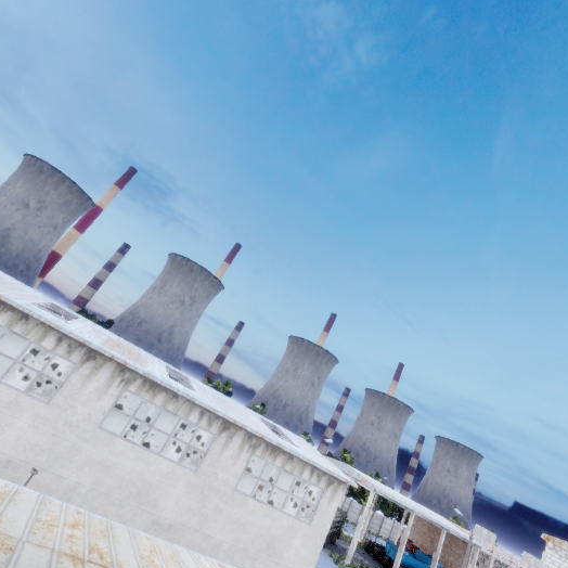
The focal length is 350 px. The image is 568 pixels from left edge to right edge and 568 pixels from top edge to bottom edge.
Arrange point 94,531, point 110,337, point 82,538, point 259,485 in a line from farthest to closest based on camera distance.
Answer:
point 259,485
point 110,337
point 94,531
point 82,538

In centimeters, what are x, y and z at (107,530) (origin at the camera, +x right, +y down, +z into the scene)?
(-408, 579, 850)

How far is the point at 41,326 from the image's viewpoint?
56.5ft

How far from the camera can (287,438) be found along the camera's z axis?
2524cm

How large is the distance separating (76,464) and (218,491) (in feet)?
23.5

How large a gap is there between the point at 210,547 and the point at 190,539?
1.27m

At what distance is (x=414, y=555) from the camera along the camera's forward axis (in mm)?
47595

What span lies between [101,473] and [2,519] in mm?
12332

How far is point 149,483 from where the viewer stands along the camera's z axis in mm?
18107

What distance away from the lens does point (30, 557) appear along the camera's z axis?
19.2 ft

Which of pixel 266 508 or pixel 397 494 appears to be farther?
pixel 397 494

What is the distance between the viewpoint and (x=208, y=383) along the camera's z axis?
7501cm

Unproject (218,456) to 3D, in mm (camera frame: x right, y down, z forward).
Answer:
(-3527, 9600, 19611)

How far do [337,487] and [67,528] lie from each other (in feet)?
60.7

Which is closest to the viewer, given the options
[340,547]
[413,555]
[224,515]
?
[224,515]

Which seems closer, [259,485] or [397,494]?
[259,485]

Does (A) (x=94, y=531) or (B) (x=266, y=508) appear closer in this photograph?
(A) (x=94, y=531)

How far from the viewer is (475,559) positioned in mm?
45408

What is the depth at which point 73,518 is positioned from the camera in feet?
27.0

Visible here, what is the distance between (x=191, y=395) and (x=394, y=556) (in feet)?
140

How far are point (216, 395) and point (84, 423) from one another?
9389 millimetres

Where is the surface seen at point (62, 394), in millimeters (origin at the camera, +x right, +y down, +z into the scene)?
(-10399, 5243, 17188)

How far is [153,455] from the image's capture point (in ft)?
60.2
